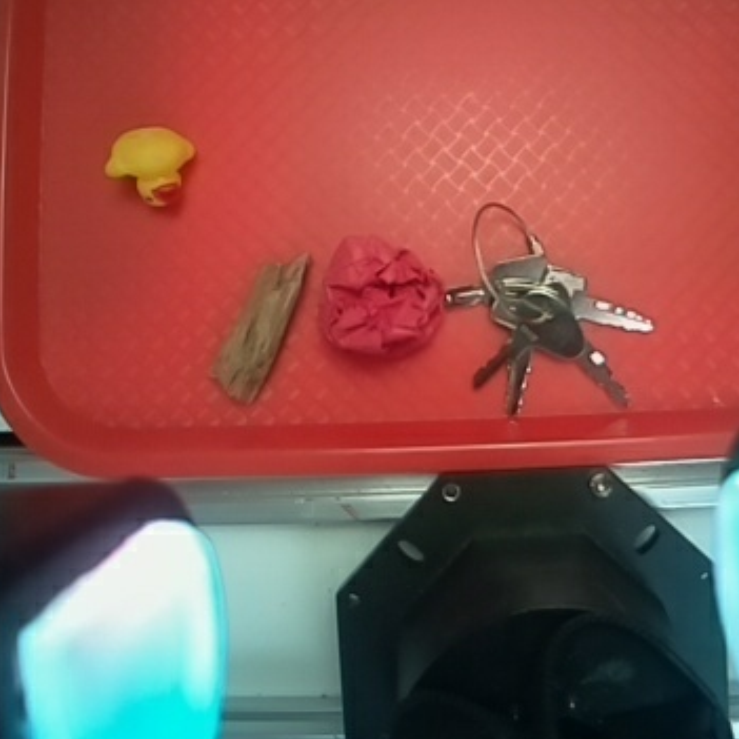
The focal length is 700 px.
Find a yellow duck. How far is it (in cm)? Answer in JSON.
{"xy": [152, 163], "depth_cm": 27.9}
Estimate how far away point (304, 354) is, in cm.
29.0
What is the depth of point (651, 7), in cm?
30.6
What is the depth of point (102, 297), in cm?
29.0
